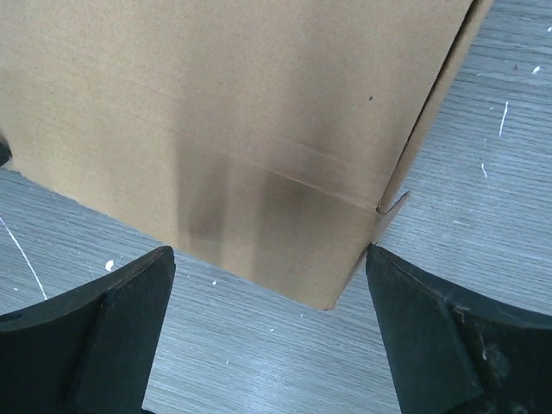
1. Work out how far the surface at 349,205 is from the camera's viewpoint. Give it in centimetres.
About 12.6cm.
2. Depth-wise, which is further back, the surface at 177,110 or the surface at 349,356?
The surface at 349,356.
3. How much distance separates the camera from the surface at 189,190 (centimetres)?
About 14.0cm.
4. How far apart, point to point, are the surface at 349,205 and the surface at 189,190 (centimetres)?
About 6.5cm.
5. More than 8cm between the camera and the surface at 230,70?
Yes.
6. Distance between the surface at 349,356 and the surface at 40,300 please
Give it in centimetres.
About 23.6cm.
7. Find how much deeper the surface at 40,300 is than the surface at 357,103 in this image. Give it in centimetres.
About 14.9cm.
